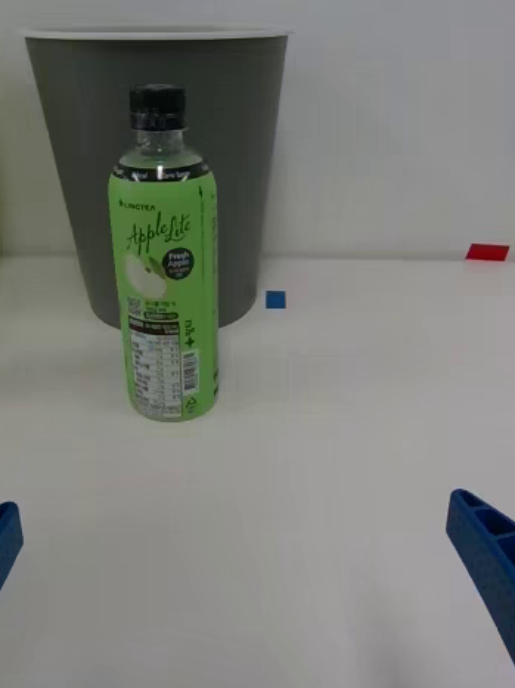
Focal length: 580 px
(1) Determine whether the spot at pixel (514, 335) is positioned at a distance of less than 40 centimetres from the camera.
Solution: No
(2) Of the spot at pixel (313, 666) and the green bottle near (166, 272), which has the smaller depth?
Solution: The spot at pixel (313, 666)
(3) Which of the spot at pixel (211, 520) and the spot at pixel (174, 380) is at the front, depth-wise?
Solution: The spot at pixel (211, 520)
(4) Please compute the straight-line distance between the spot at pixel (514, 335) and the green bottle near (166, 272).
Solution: About 32.9 centimetres
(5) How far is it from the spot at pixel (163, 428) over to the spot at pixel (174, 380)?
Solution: About 3.7 centimetres
